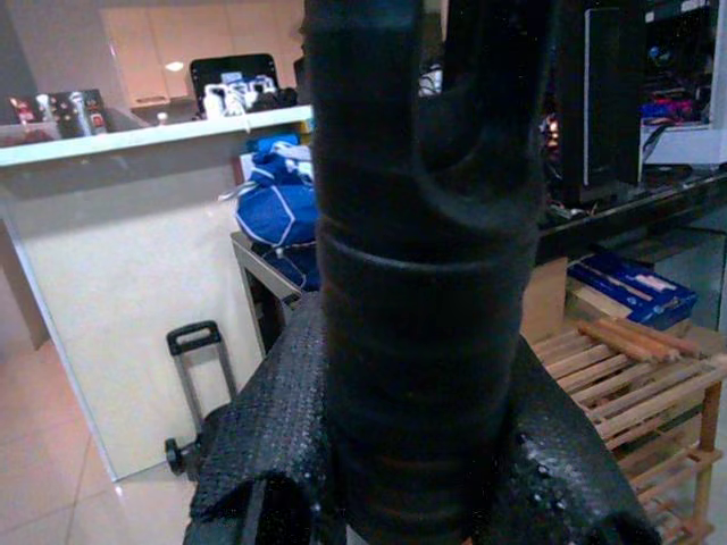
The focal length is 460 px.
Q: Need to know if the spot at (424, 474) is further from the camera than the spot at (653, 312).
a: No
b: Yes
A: a
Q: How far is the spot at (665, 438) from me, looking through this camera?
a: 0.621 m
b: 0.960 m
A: b
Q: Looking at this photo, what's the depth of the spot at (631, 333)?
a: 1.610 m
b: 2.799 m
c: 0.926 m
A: c
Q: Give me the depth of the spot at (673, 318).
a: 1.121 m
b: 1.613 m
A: a
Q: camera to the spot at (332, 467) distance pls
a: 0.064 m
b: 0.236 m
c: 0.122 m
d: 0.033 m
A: a
